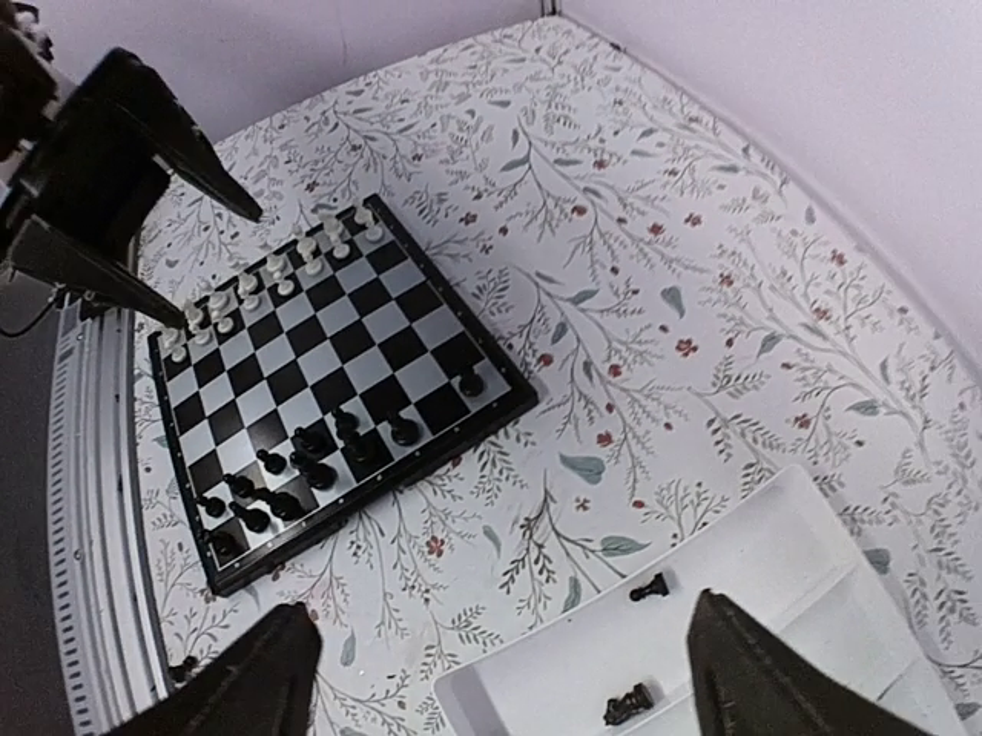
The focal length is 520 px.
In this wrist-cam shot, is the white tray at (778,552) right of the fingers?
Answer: Yes.
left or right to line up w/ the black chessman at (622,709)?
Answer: Right.
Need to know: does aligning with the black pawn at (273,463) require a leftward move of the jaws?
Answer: Yes.
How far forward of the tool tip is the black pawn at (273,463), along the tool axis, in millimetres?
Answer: 231 mm.
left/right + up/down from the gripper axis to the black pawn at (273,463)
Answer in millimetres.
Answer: 162 mm to the left, then 131 mm down.
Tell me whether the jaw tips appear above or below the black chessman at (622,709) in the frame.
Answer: Above.
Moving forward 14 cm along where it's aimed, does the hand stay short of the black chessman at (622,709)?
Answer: No.
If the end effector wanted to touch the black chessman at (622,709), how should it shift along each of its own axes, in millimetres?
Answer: 75 mm to the right, then 208 mm down, then 84 mm forward.
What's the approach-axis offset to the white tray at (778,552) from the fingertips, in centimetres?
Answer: 15.2 cm.
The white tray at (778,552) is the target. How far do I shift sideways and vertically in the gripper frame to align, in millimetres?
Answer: 188 mm to the right, then 152 mm down.
